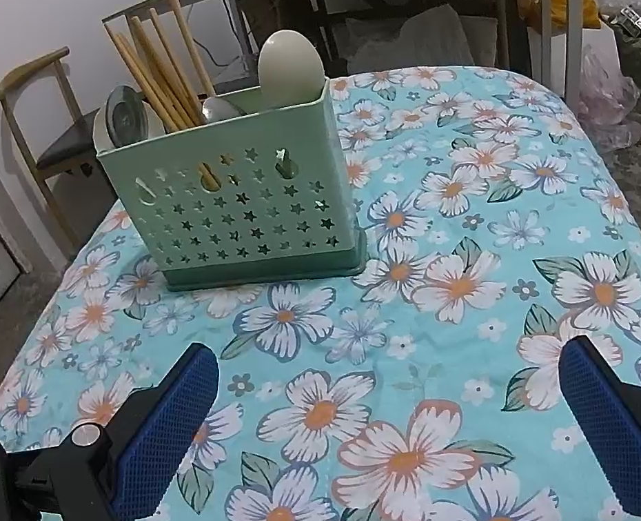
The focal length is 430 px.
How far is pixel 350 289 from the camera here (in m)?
0.32

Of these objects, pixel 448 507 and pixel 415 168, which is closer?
pixel 448 507

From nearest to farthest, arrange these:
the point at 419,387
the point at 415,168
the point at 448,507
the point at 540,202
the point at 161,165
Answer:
the point at 448,507
the point at 419,387
the point at 161,165
the point at 540,202
the point at 415,168

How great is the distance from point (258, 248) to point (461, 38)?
1232mm

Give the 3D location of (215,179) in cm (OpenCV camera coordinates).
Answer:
(-7.6, -5.6, 29.5)

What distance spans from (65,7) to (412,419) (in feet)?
5.81

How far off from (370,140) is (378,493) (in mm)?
375

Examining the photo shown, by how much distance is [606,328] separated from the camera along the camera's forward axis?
224mm

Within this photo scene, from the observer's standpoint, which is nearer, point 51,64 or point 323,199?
point 323,199

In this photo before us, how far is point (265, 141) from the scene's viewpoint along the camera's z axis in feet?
0.87

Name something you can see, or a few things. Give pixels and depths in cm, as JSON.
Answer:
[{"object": "mint-green star-perforated plastic utensil caddy", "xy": [236, 204], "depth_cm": 30.5}]

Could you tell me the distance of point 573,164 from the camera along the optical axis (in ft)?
1.14

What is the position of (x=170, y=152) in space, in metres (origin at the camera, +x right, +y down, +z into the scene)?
(-0.107, -0.073, 0.279)

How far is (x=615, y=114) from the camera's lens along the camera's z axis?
115.6cm

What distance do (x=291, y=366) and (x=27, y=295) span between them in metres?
1.55

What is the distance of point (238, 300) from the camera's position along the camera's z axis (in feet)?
1.11

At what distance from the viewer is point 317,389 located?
0.852 feet

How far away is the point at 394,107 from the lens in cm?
51.7
